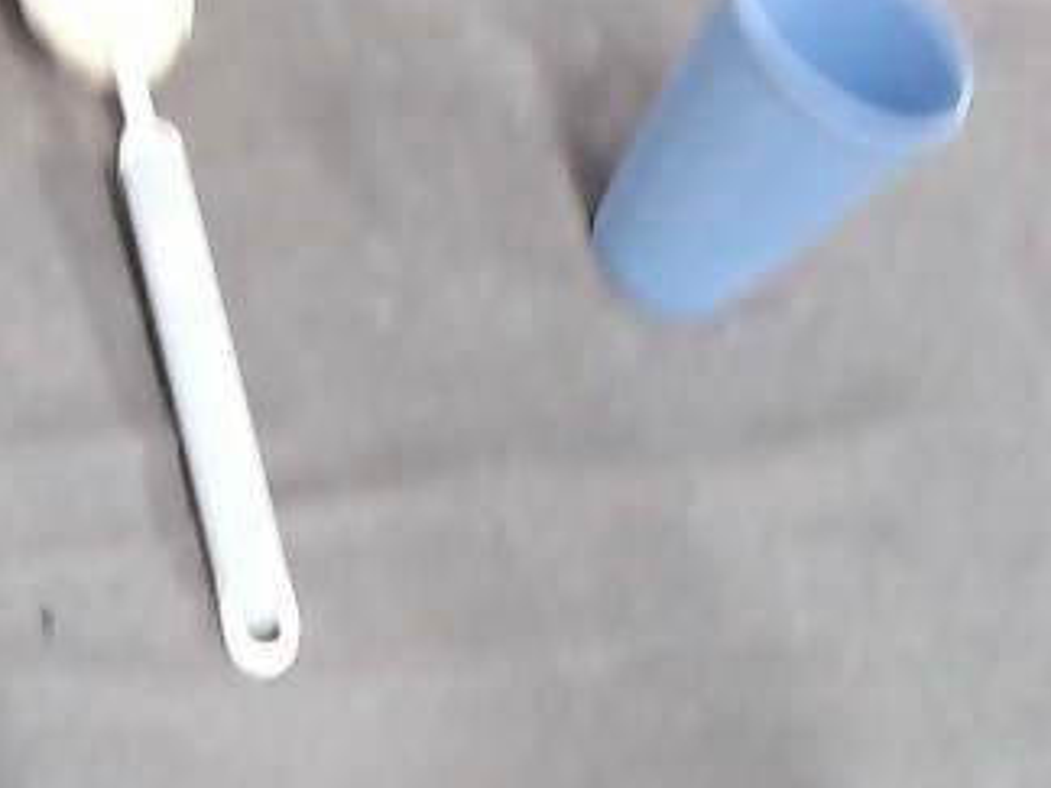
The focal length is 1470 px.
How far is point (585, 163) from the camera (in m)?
0.518
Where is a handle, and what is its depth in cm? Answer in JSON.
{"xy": [231, 494], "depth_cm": 38.9}
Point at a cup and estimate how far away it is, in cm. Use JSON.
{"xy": [799, 154], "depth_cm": 41.7}
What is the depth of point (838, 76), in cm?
45.5
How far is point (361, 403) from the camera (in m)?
0.432
